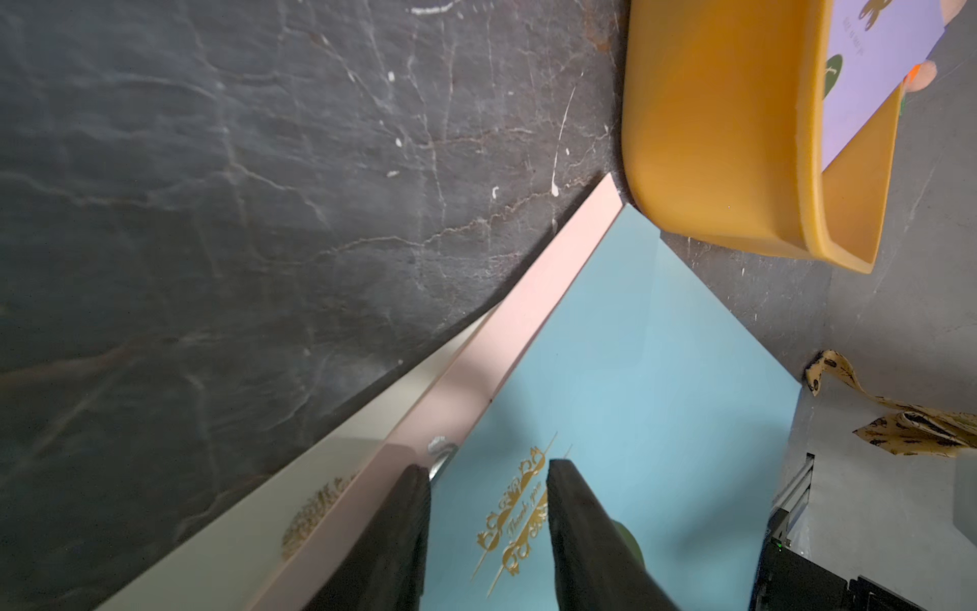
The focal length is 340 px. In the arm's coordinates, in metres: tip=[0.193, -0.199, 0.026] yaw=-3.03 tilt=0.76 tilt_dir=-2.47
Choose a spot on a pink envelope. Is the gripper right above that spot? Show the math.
Pink envelope: pixel (449, 408)
Spot straight below the gripper: (475, 476)
Offset right in the picture: about -0.004 m
Offset up in the picture: about 0.019 m
Picture right, in the arm's axes = (cos(yaw), sin(yaw)) = (cos(-3.03), sin(-3.03)) = (-0.994, -0.111)
Picture up, in the arm's axes = (-sin(yaw), cos(yaw)) = (0.111, -0.994)
Move = offset right * picture right + offset up * picture up = -0.004 * (-0.994, -0.111) + 0.019 * (0.111, -0.994) = (0.006, -0.018) m
Target = tip + move = (0.193, -0.199) + (0.006, -0.018) = (0.199, -0.217) m
Length of the move = sqrt(0.006^2 + (-0.018)^2) = 0.019 m
Lined up (within 0.02 m)? 0.019 < 0.02, so yes
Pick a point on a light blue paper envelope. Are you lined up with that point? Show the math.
Light blue paper envelope: pixel (642, 380)
Spot straight below the gripper: (475, 476)
Offset right in the picture: about 0.089 m
Offset up in the picture: about 0.009 m
Picture right, in the arm's axes = (cos(yaw), sin(yaw)) = (cos(-3.03), sin(-3.03)) = (-0.994, -0.111)
Picture up, in the arm's axes = (-sin(yaw), cos(yaw)) = (0.111, -0.994)
Move = offset right * picture right + offset up * picture up = 0.089 * (-0.994, -0.111) + 0.009 * (0.111, -0.994) = (-0.087, -0.019) m
Target = tip + move = (0.193, -0.199) + (-0.087, -0.019) = (0.106, -0.218) m
Length of the move = sqrt((-0.087)^2 + (-0.019)^2) = 0.089 m
Lined up (within 0.02 m)? 0.089 >= 0.02, so no
